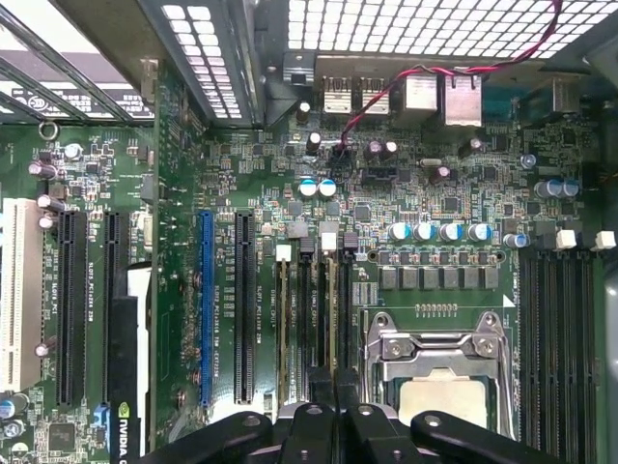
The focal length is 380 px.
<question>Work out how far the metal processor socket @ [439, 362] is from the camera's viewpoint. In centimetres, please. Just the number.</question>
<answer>18.6</answer>
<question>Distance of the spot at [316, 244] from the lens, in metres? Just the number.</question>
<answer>0.187</answer>
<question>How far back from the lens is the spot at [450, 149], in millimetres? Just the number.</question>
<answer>196</answer>
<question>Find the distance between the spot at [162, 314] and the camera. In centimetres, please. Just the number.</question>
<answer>12.2</answer>
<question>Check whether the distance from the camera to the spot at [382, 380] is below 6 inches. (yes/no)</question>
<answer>no</answer>
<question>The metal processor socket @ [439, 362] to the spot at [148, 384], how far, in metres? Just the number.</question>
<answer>0.134</answer>
